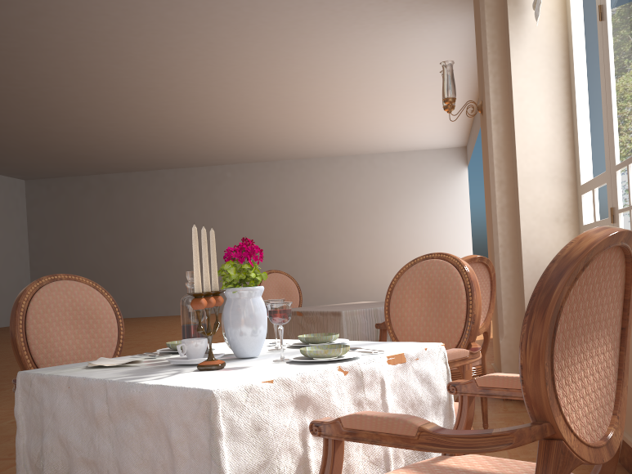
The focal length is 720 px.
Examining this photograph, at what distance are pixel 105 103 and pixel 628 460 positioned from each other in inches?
448

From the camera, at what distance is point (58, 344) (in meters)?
2.41

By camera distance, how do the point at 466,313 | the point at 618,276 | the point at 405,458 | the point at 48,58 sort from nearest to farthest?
1. the point at 618,276
2. the point at 405,458
3. the point at 466,313
4. the point at 48,58

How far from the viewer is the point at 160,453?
1.43 m

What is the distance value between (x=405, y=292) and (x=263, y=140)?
568 inches

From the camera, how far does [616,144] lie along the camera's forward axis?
3.40 metres

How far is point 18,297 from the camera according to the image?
240 cm

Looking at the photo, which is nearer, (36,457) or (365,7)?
(36,457)

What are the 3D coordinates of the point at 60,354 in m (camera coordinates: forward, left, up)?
(2.40, 0.84, -0.38)

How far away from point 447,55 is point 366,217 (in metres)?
8.73

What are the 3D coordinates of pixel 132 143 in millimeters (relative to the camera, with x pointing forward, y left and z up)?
(16276, 4026, 2044)

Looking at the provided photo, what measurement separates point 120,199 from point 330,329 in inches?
685

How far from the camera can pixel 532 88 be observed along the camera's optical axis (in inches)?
174

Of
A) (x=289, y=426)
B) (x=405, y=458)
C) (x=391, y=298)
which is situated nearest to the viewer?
(x=289, y=426)

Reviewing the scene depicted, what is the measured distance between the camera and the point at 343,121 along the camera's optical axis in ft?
49.3

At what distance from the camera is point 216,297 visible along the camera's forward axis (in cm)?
169

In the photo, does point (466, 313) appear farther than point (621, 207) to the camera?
No

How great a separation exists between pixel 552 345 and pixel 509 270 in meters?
3.56

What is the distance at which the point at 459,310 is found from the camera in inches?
94.9

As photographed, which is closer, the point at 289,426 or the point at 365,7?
the point at 289,426

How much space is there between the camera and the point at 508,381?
1593mm

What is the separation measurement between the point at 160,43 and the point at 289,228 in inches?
401

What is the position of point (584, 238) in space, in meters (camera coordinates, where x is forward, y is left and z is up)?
(1.16, -0.44, 0.00)
